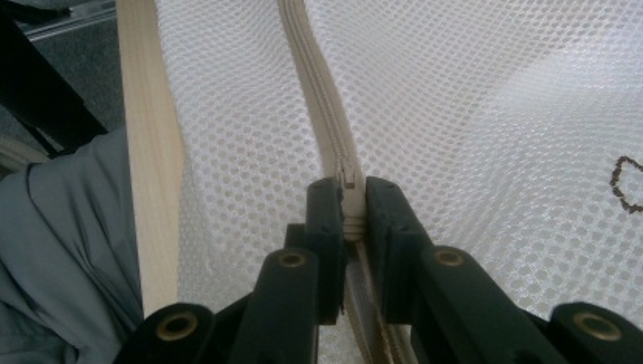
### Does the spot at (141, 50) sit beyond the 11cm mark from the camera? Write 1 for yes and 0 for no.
1

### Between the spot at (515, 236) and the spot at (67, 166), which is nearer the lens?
spot at (515, 236)

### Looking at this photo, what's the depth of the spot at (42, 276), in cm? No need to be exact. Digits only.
21

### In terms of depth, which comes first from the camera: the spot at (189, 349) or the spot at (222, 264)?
spot at (189, 349)

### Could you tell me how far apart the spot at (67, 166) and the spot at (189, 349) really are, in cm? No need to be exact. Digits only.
26

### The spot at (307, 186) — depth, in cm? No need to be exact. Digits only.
10

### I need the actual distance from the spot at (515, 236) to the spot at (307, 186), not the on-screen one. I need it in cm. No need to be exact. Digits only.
6

